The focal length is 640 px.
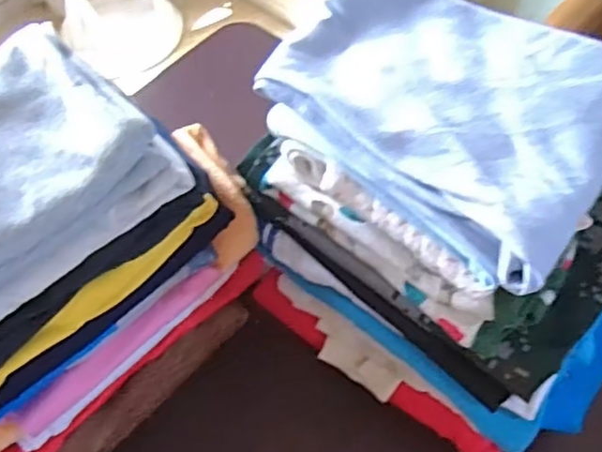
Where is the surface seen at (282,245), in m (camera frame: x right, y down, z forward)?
(-0.018, 0.018, 0.600)

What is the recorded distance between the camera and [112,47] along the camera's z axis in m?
2.035

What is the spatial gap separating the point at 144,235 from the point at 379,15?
0.772ft

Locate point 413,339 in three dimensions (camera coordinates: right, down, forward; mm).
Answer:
(93, 94, 526)

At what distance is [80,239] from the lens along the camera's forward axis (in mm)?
413

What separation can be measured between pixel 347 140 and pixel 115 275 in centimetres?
20.0

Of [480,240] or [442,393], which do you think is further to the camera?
[442,393]

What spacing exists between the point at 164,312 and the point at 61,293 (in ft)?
0.433

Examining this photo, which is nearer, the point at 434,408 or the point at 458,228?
the point at 458,228

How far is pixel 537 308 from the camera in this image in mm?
471

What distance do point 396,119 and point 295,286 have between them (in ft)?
0.826

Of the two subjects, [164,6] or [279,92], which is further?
[164,6]

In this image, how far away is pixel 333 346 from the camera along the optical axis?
2.056 feet

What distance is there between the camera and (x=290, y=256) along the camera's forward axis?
1.962 ft

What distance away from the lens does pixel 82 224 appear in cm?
40.4

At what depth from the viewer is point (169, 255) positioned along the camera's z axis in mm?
513

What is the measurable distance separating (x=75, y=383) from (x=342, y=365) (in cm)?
25.1

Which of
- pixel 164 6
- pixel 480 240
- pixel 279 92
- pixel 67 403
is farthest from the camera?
pixel 164 6

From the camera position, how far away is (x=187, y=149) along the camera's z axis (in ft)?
2.015

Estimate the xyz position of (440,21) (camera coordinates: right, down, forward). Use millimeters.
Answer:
(99, -145, 459)

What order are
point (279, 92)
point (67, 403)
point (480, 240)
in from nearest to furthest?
point (480, 240) < point (279, 92) < point (67, 403)

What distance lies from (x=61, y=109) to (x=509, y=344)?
1.190 ft

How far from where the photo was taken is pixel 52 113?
43.4 centimetres
